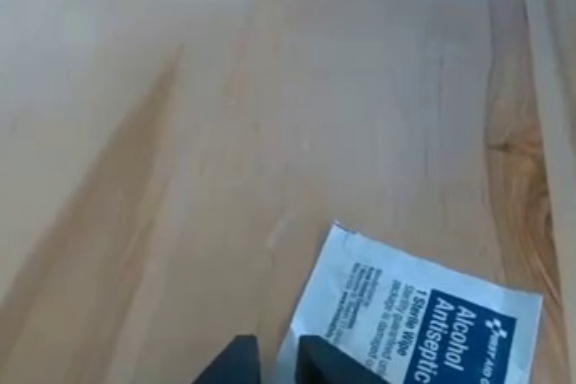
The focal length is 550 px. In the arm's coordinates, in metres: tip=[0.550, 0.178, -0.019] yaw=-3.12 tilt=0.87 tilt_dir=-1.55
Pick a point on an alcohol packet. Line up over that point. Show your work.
Alcohol packet: pixel (422, 339)
Where the gripper would land: (286, 358)
Offset right in the image ~ 0.024 m
Offset up in the image ~ -0.001 m
Image right, in the arm's axes = (cos(yaw), sin(yaw)) = (cos(-3.12), sin(-3.12)) = (-1.000, -0.022)
Image up, in the arm's axes = (-sin(yaw), cos(yaw)) = (0.022, -1.000)
Move = offset right * image right + offset up * image up = 0.024 * (-1.000, -0.022) + (-0.001) * (0.022, -1.000) = (-0.024, 0.000) m
Goal = tip + move = (0.550, 0.178) + (-0.024, 0.000) = (0.526, 0.178) m
Length of the move = sqrt((-0.024)**2 + 0.000**2) = 0.024 m
Lined up before the move (within 0.02 m)? 0.024 >= 0.02, so no
